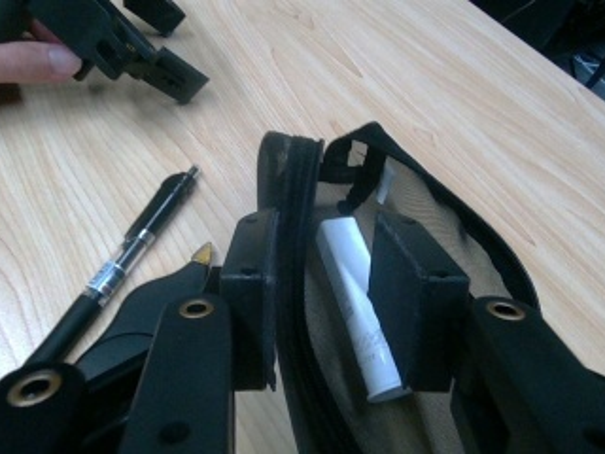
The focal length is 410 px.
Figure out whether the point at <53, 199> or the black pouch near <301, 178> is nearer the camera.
The black pouch near <301, 178>.
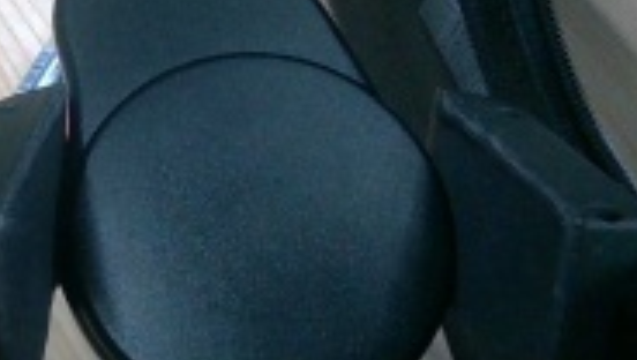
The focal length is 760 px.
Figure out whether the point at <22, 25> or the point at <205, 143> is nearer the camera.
The point at <205, 143>.
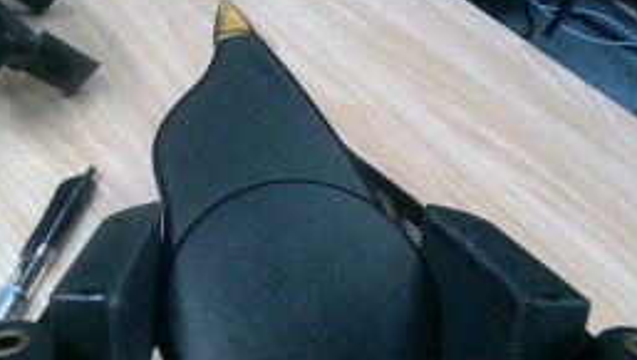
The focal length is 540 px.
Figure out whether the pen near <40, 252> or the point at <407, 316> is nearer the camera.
The point at <407, 316>.
